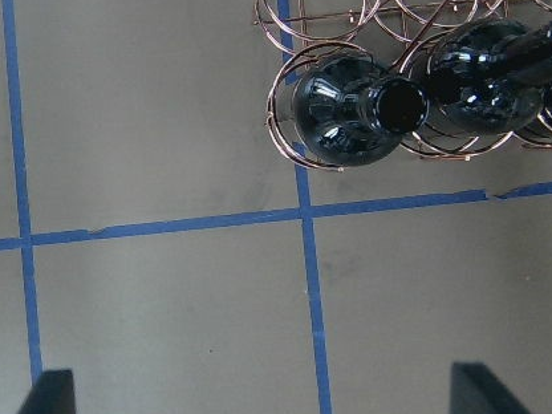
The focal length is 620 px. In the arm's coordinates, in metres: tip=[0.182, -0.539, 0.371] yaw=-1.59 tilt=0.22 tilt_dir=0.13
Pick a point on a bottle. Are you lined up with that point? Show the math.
Bottle: pixel (484, 76)
Spot straight below the gripper: (244, 264)
Gap right in the image ≈ 0.140 m
Gap up in the image ≈ 0.118 m
Image right, in the arm's axes = (cos(yaw), sin(yaw)) = (cos(-1.59), sin(-1.59)) = (-0.019, -1.000)
Image up, in the arm's axes = (-sin(yaw), cos(yaw)) = (1.000, -0.019)
Move = gap right × image right + gap up × image up = 0.140 × (-0.019, -1.000) + 0.118 × (1.000, -0.019) = (0.115, -0.142) m
New position = tip + move = (0.182, -0.539) + (0.115, -0.142) = (0.297, -0.681) m
Length of the move = √(0.115² + (-0.142)²) = 0.183 m
Lined up (within 0.02 m)? 0.183 ≥ 0.02, so no
